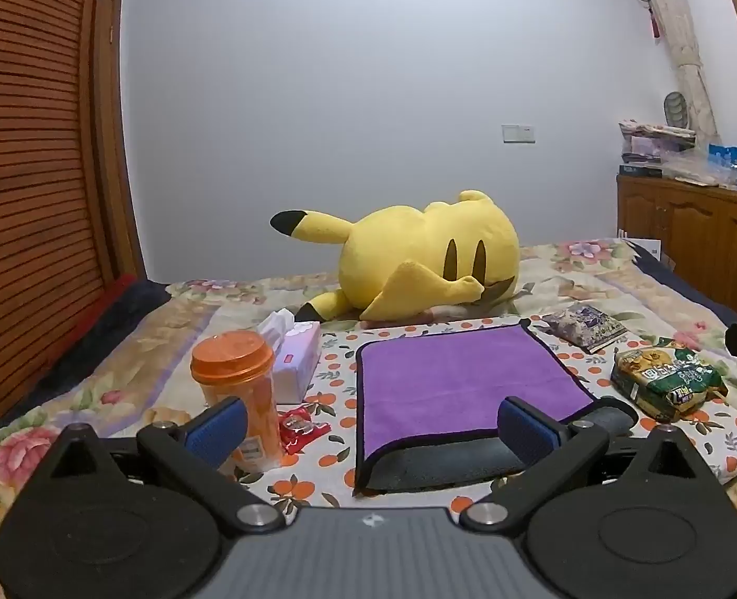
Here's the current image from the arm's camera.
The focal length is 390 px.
- 3D dist the folded purple towel at (x=460, y=381) to the bed at (x=632, y=293): 60.0 cm
- the folded purple towel at (x=460, y=381) depth estimate: 50.4 cm
- depth reading for point (x=398, y=366): 55.8 cm
- point-to-point distance the yellow Pikachu plush at (x=412, y=256)–point (x=90, y=69): 96.6 cm
- point (x=613, y=170) → point (x=487, y=488) length: 205.7 cm
